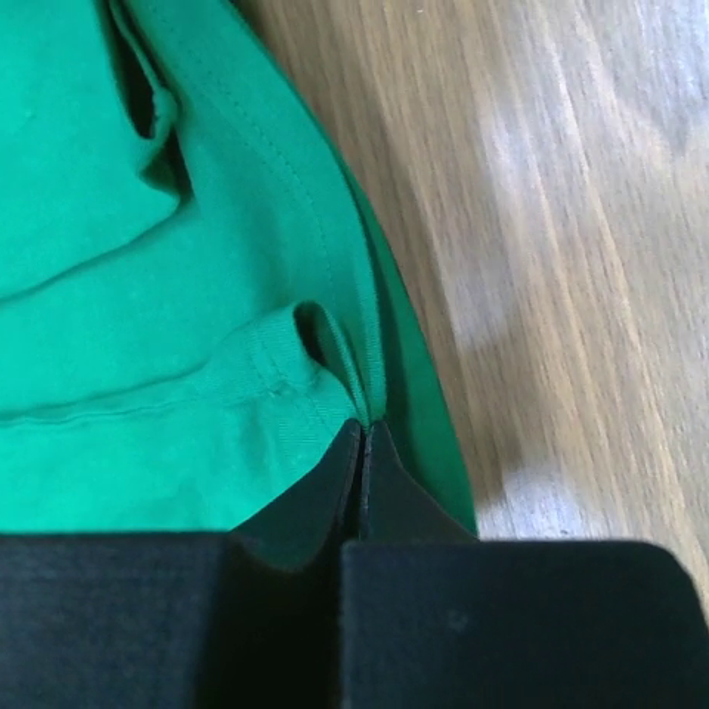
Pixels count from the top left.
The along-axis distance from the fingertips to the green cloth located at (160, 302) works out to 7.3 cm.
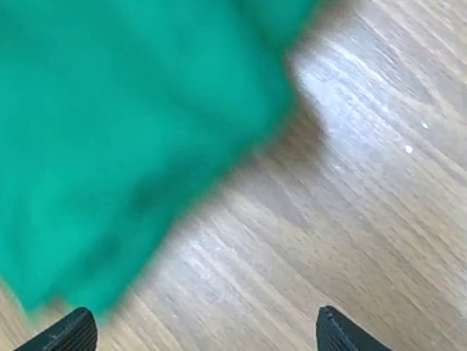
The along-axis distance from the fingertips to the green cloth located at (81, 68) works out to 16.3 cm.
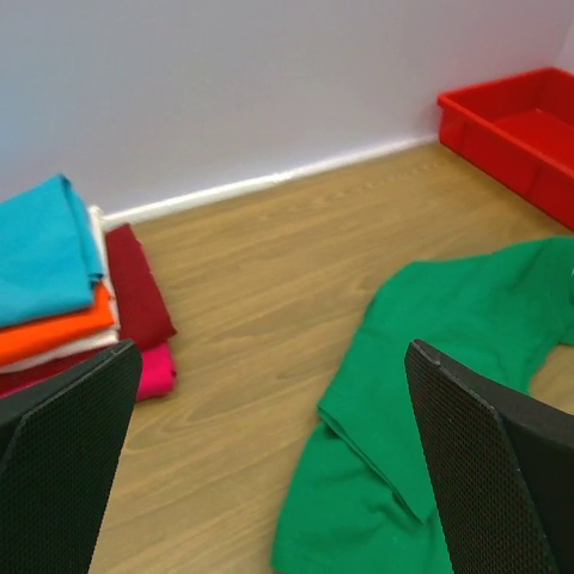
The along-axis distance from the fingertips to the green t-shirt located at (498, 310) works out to 23.1 cm.
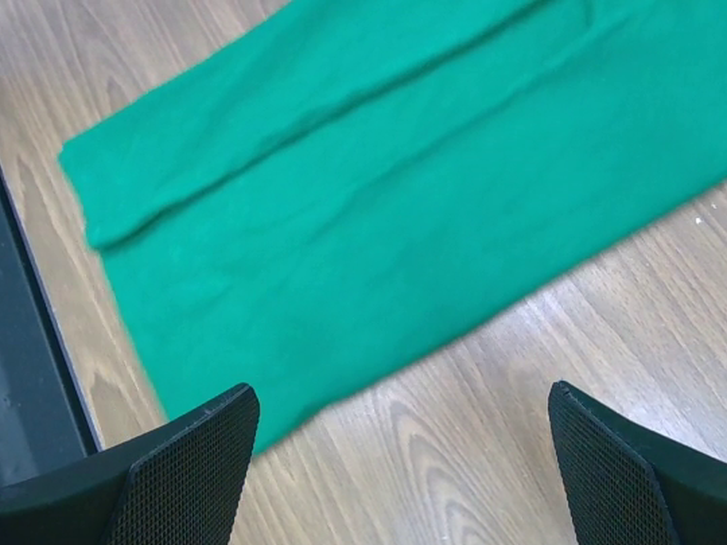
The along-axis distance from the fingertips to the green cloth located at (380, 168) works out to 19.7 cm.
